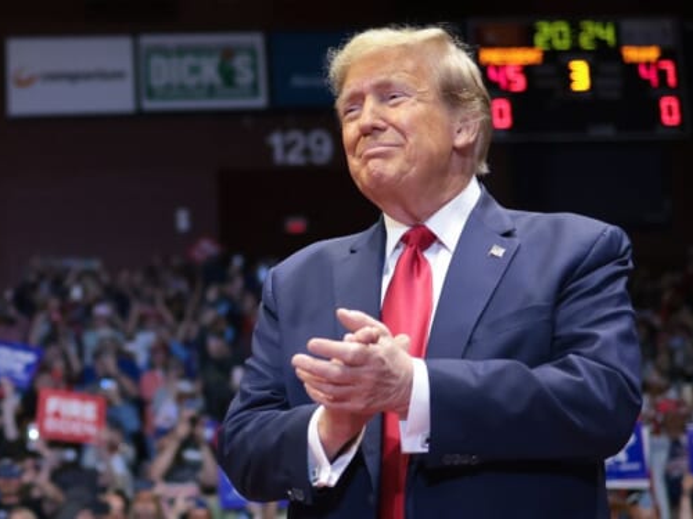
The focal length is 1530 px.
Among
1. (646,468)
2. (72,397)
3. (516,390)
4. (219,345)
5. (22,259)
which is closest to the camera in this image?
(516,390)

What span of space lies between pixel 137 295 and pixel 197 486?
422 centimetres

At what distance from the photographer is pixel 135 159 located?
55.5 ft

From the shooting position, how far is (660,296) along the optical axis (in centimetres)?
1406

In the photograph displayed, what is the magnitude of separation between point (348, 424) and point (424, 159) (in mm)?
411

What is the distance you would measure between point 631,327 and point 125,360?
9.96 m

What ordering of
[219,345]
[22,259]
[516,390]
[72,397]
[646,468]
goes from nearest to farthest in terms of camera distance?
1. [516,390]
2. [646,468]
3. [72,397]
4. [219,345]
5. [22,259]

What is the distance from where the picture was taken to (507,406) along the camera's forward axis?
1.98 meters

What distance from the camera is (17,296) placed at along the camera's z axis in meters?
14.1

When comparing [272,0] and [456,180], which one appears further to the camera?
[272,0]

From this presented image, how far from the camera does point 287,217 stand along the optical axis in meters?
17.2

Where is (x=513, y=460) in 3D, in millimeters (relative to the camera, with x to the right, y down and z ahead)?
(226, 272, 2053)

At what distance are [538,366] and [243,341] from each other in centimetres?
1094

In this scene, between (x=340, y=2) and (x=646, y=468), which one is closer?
(x=646, y=468)

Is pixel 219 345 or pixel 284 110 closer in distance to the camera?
pixel 219 345

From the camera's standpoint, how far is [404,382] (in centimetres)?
195

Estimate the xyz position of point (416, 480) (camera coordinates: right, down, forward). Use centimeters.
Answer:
(9, 30, 205)

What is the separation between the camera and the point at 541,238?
2.22m

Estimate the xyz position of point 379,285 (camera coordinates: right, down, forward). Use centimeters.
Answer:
(5, 4, 221)

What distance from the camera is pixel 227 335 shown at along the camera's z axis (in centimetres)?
1270

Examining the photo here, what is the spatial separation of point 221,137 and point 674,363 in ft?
21.8

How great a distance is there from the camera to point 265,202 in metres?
17.1

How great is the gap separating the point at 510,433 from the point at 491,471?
9cm
